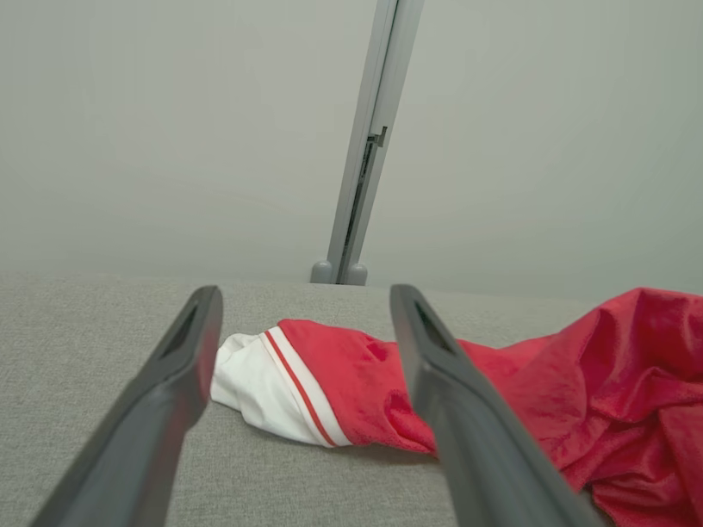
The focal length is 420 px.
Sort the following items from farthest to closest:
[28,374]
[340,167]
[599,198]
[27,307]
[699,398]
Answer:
[599,198]
[340,167]
[27,307]
[28,374]
[699,398]

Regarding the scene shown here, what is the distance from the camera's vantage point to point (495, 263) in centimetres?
90.0

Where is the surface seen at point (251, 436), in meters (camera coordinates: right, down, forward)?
(-0.061, 0.105, 0.252)

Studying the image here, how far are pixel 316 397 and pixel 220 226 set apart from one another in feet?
1.722

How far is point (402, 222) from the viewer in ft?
2.642

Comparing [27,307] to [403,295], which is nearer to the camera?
[403,295]

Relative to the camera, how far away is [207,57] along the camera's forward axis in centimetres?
60.5

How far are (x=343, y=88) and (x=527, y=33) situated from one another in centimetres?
32.2

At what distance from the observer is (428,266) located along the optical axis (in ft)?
2.825

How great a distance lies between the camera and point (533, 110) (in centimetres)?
77.7

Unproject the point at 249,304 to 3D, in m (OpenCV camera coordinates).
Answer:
(-0.099, 0.039, 0.402)

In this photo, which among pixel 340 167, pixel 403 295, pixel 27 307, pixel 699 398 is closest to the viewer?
pixel 403 295

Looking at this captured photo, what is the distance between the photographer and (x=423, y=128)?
29.07 inches

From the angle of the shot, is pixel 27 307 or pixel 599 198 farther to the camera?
pixel 599 198

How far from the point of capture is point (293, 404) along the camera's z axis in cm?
25.7

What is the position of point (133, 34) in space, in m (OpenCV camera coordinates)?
(-0.307, -0.324, 0.567)

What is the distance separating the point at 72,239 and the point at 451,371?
0.761m

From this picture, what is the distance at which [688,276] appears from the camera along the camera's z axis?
41.87 inches

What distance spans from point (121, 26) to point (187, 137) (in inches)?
6.73

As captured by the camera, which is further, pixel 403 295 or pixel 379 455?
pixel 379 455

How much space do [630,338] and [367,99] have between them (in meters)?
0.565

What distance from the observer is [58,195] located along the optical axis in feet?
2.065

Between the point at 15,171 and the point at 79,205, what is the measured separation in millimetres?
101
